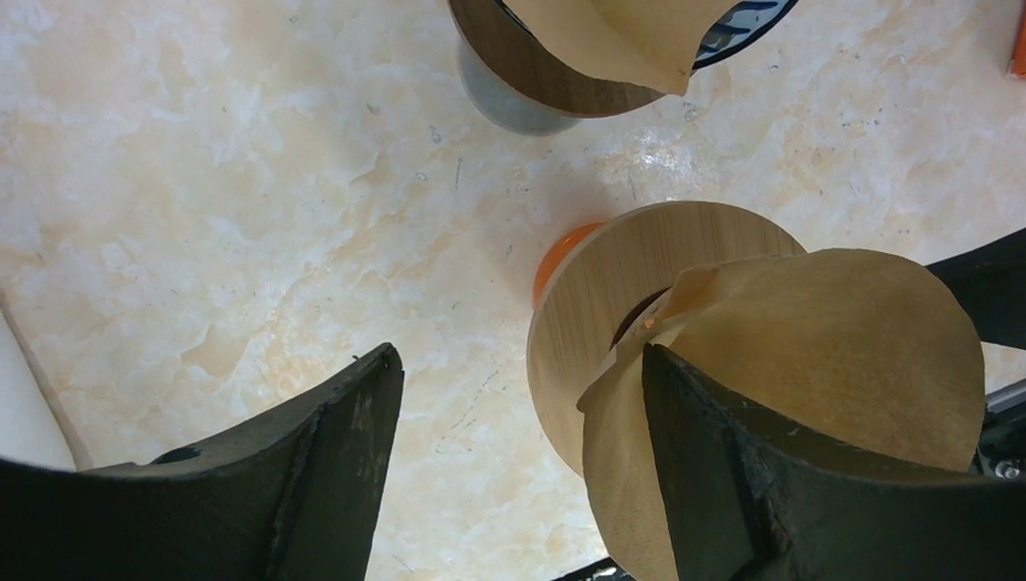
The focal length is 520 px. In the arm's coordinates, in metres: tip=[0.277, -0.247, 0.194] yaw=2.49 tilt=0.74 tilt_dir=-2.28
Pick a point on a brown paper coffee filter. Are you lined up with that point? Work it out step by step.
Brown paper coffee filter: at (831, 332)
Spot straight below the gripper: (504, 283)
Gap right in the image ≈ 0.078 m
Gap up in the image ≈ 0.012 m, after correcting for the viewing angle (in raw pixels, the point is below the landing spot)
Image right, in the arm's axes = (cos(yaw), sin(yaw)) = (cos(2.49), sin(2.49)) = (-0.795, 0.606)
Image up, in the arm's axes = (-sin(yaw), cos(yaw)) = (-0.606, -0.795)
Move = gap right × image right + gap up × image up = 0.078 × (-0.795, 0.606) + 0.012 × (-0.606, -0.795) = (-0.069, 0.038) m
New position = tip + move = (0.277, -0.247) + (-0.069, 0.038) = (0.208, -0.209) m
Distance to move = √((-0.069)² + 0.038²) = 0.079 m
Lined up (within 0.02 m)? 0.079 ≥ 0.02, so no
